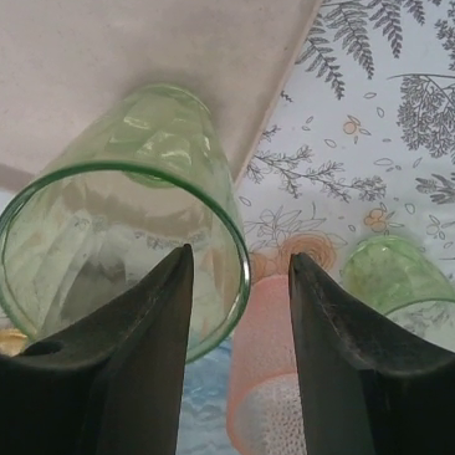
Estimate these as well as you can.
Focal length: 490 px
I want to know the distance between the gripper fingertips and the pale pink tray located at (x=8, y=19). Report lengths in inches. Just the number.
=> 8
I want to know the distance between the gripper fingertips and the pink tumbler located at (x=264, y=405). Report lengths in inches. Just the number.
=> 6
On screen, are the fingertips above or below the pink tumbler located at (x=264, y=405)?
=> above
